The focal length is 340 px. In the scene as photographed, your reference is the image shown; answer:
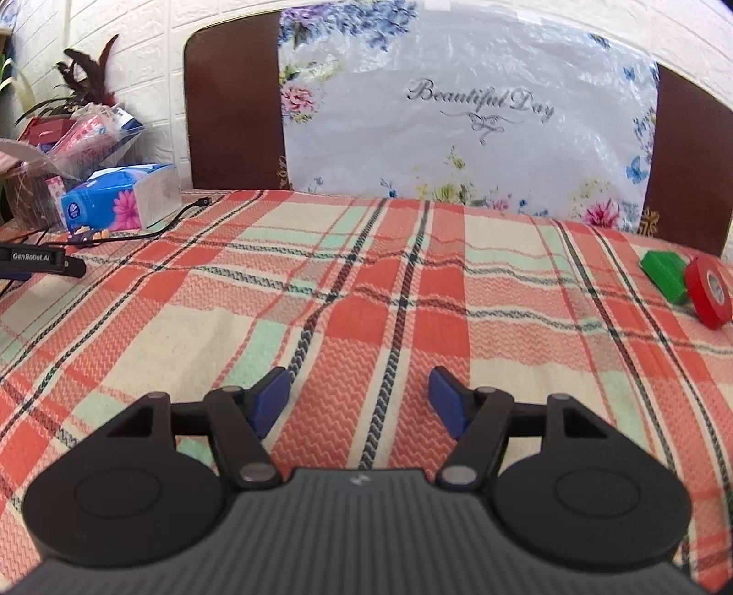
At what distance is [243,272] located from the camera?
230mm

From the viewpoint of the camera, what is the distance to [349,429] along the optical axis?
13.3cm

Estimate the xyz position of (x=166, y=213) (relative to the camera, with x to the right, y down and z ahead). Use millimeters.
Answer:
(-217, -94, 340)

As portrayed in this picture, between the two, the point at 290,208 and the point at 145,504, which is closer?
the point at 145,504

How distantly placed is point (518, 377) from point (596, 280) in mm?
139

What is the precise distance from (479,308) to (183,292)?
191mm

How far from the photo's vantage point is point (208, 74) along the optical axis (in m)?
0.351

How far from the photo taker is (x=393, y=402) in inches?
5.67

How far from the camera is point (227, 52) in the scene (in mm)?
330

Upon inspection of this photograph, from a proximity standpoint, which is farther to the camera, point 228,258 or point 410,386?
point 228,258

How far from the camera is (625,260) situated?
0.814 feet

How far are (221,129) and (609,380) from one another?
1.572ft

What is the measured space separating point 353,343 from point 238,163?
0.346 meters

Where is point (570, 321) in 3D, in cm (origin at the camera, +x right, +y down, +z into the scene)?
(13.2, 1.6, 18.1)

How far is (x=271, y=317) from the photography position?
0.190 m

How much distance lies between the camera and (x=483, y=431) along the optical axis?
7.2cm

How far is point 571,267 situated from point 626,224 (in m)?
0.203

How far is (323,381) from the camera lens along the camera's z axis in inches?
6.06

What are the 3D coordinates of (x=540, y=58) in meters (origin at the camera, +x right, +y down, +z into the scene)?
(0.196, -0.253, 0.261)

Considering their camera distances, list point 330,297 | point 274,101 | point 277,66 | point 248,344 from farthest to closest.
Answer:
point 274,101
point 277,66
point 330,297
point 248,344

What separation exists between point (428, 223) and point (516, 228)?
0.090 metres

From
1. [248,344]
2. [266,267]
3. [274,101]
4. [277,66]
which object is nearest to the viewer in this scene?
[248,344]

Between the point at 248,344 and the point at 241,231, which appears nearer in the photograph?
the point at 248,344
